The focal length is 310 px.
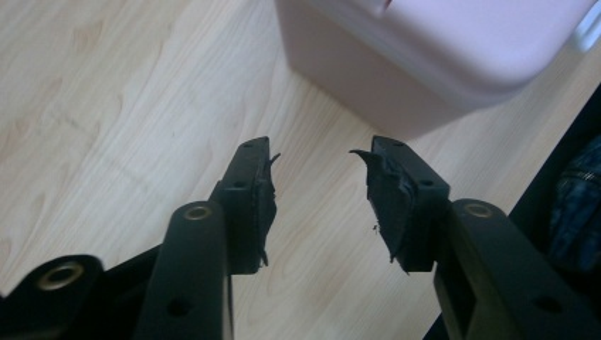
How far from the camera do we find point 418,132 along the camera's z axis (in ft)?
0.74

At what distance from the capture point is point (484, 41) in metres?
0.14

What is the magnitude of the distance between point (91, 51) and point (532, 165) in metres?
0.43

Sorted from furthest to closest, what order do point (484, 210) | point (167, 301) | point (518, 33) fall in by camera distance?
point (518, 33) > point (484, 210) > point (167, 301)

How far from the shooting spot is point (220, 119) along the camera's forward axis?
285 mm

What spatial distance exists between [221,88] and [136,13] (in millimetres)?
114

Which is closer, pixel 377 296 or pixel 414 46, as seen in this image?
pixel 414 46

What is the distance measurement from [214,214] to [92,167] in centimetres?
27.2

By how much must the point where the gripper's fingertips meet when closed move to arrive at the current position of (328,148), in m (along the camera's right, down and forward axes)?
(0.020, -0.016, 0.174)

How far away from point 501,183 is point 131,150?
341 mm

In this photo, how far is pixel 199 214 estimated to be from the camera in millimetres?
75

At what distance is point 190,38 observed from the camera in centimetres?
29.2

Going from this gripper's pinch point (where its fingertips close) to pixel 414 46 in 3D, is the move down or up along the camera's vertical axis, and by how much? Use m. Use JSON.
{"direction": "up", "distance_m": 0.056}

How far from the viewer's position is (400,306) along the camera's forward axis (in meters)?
0.27

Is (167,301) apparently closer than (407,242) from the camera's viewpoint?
Yes

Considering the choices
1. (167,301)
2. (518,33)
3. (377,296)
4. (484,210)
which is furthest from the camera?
(377,296)

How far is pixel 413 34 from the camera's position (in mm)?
147

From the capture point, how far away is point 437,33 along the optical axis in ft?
0.47

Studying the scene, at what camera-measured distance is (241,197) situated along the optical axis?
0.269ft

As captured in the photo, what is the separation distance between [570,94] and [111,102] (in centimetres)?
42.9

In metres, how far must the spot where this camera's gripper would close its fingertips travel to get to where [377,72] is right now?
0.10

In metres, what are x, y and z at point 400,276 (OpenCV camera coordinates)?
(0.088, 0.094, 0.271)

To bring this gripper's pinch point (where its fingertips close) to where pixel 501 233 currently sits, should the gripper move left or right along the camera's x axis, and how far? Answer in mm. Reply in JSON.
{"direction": "right", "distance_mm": 39}

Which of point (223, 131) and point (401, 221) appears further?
point (223, 131)

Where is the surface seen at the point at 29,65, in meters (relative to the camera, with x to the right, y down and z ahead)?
(-0.261, -0.100, 0.294)

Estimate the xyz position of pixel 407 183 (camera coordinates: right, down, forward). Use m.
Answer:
(0.030, 0.004, 0.086)
